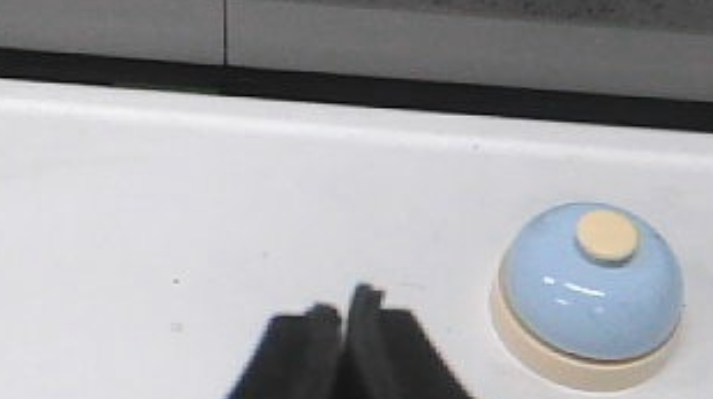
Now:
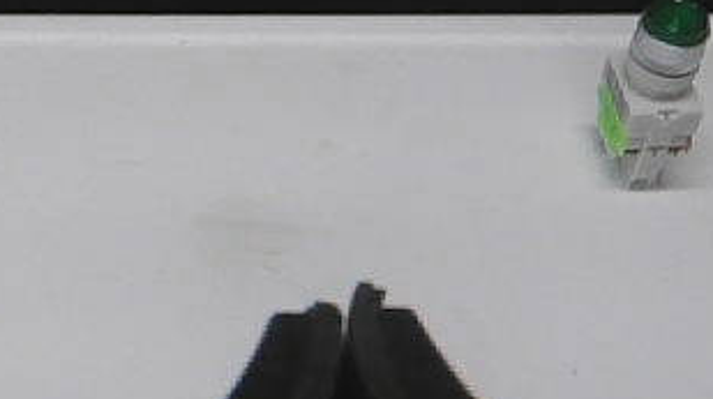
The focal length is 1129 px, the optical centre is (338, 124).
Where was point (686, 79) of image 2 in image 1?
out of view
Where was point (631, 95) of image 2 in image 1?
out of view
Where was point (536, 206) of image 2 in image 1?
out of view
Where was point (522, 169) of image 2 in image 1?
out of view
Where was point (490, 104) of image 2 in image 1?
out of view
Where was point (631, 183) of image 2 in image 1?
out of view
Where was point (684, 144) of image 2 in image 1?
out of view
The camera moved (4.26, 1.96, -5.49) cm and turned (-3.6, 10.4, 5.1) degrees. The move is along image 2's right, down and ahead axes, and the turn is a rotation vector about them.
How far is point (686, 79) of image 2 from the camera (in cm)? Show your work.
In image 1: out of view, so can't triangulate
Depth ≈ 43.9 cm
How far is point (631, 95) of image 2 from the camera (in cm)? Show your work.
In image 1: out of view, so can't triangulate
Depth ≈ 44.8 cm
